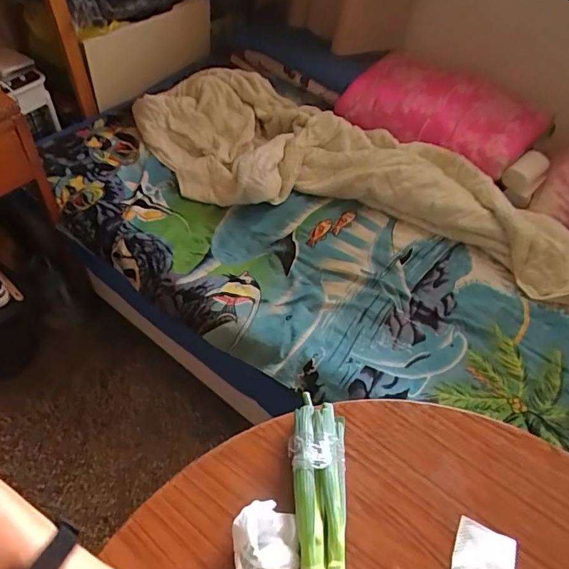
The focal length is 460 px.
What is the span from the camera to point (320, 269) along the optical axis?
117.8 cm

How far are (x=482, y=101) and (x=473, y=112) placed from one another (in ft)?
0.124

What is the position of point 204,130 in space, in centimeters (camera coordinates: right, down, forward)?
(-23.5, -45.2, 138.5)

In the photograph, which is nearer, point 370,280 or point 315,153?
point 370,280

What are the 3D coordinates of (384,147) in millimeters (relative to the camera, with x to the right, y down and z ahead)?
(285, -389, 1330)

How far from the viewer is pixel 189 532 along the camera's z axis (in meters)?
0.547

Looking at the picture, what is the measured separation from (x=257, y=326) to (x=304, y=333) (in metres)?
0.112

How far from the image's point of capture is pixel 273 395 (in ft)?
3.541

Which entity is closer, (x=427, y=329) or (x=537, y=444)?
(x=537, y=444)

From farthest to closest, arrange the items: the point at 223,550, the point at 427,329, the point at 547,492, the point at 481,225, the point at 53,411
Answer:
the point at 53,411 → the point at 481,225 → the point at 427,329 → the point at 547,492 → the point at 223,550

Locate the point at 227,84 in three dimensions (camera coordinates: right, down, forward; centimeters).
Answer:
(-17.2, -60.0, 142.1)

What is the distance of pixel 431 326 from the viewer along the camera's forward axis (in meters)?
1.100

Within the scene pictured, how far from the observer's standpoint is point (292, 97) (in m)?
1.535

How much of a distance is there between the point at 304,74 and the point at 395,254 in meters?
0.712

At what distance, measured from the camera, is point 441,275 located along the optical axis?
3.893 ft

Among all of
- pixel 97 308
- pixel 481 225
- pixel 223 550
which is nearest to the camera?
pixel 223 550

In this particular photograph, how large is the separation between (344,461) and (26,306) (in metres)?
1.099

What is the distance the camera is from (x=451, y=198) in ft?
4.012

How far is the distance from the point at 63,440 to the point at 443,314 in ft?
3.631

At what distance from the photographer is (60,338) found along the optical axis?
149.4 centimetres

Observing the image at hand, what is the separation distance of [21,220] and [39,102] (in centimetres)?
36.2

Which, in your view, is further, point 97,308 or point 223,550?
point 97,308

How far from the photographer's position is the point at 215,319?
111.0 cm
